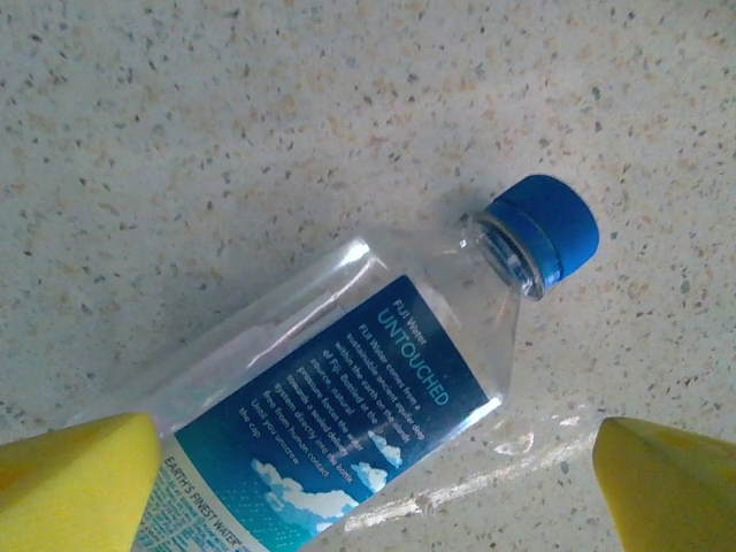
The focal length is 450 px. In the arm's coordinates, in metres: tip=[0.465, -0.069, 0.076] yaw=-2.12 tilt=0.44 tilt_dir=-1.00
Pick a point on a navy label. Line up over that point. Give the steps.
Navy label: pixel (343, 414)
Going straight down, the gripper lands at: (368, 426)
Gap right in the image ≈ -0.006 m
Gap up in the image ≈ 0.004 m
Image right, in the arm's axes = (cos(yaw), sin(yaw)) = (cos(-2.12), sin(-2.12)) = (-0.522, -0.853)
Image up, in the arm's axes = (-sin(yaw), cos(yaw)) = (0.853, -0.522)
Move = gap right * image right + gap up * image up = -0.006 * (-0.522, -0.853) + 0.004 * (0.853, -0.522) = (0.007, 0.003) m
Goal = tip + move = (0.465, -0.069) + (0.007, 0.003) = (0.472, -0.066) m
Length of the move = sqrt(0.007^2 + 0.003^2) = 0.008 m
Lined up to begin with (within 0.02 m)? 0.008 < 0.02, so yes
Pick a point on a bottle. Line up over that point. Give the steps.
Bottle: pixel (313, 397)
Going straight down, the gripper lands at: (368, 426)
Gap right in the image ≈ -0.012 m
Gap up in the image ≈ 0.008 m
Image right, in the arm's axes = (cos(yaw), sin(yaw)) = (cos(-2.12), sin(-2.12)) = (-0.522, -0.853)
Image up, in the arm's axes = (-sin(yaw), cos(yaw)) = (0.853, -0.522)
Move = gap right * image right + gap up * image up = -0.012 * (-0.522, -0.853) + 0.008 * (0.853, -0.522) = (0.013, 0.006) m
Goal = tip + move = (0.465, -0.069) + (0.013, 0.006) = (0.478, -0.063) m
Length of the move = sqrt(0.013^2 + 0.006^2) = 0.014 m
Lined up to begin with (within 0.02 m)? 0.014 < 0.02, so yes
